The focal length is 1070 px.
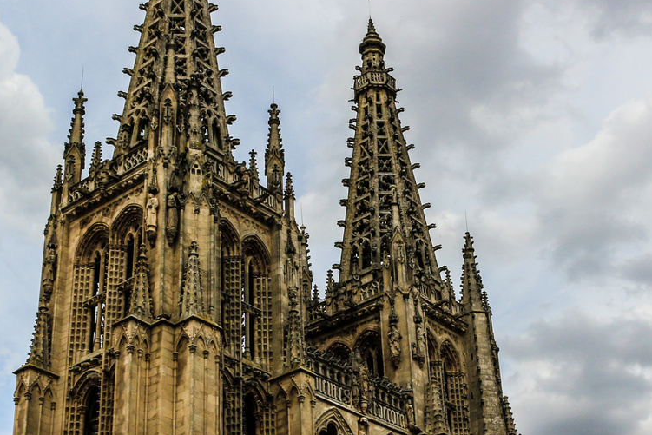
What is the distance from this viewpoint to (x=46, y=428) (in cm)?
3645

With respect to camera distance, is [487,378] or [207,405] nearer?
[207,405]

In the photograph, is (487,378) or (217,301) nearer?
(217,301)

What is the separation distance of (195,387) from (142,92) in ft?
48.5

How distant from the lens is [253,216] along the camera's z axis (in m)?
41.4

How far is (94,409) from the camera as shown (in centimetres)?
3676

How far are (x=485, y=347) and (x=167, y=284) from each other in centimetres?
1915

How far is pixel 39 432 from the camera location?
3616 cm

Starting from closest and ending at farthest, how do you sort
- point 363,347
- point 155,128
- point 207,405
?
point 207,405
point 155,128
point 363,347

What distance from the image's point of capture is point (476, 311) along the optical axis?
50.3 m

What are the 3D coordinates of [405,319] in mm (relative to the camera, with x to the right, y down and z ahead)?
(3431, 4400, 45704)

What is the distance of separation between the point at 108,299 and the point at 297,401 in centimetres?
761

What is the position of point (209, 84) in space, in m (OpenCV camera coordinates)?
(-4.72, -5.37, 44.16)

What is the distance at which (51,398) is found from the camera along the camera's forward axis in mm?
36982

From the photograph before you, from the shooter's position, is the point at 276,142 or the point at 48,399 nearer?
the point at 48,399

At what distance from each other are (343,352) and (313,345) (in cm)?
153

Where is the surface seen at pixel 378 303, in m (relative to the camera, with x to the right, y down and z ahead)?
(2.36, 3.82, 47.40)

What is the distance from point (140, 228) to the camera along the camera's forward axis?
38617 mm

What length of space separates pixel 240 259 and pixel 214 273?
12.2ft

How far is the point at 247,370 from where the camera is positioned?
124ft

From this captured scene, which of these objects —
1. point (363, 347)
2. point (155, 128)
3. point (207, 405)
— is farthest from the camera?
point (363, 347)

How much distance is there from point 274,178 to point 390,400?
10.2 m

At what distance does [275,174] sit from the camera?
4356cm
